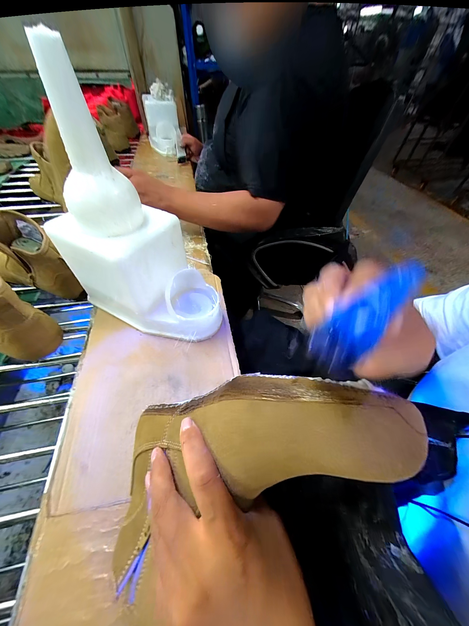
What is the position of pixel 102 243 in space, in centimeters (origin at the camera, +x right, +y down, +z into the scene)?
(-17.8, -9.4, 28.8)

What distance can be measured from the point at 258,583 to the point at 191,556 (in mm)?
41

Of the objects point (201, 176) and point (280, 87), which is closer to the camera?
point (280, 87)

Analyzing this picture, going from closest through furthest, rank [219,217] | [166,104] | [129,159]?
[219,217], [166,104], [129,159]

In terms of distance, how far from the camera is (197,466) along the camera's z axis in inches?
5.41

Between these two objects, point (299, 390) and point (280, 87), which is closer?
point (299, 390)

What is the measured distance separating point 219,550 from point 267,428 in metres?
0.074

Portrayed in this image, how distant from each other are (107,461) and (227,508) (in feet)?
0.697

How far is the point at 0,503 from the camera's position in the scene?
0.667 metres

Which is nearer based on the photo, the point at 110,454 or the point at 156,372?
the point at 110,454

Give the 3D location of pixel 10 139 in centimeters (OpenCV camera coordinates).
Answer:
(-116.6, -89.9, 111.1)

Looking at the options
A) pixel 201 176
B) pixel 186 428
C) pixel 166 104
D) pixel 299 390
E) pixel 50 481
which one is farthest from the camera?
pixel 166 104

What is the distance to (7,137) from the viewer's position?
3.629ft

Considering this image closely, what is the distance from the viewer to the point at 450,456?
6.72 inches

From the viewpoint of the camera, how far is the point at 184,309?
1.217 feet

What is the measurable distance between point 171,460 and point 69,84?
1.169 ft

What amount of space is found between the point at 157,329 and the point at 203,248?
26.1 centimetres

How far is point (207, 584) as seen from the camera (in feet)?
0.391

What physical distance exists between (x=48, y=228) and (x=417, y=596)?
0.495 meters

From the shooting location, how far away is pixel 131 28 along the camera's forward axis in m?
0.794

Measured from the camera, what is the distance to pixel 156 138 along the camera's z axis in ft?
3.024

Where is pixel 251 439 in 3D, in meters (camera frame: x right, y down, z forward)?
(0.011, 0.077, 0.129)

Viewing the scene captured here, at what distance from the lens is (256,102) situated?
49.2 centimetres
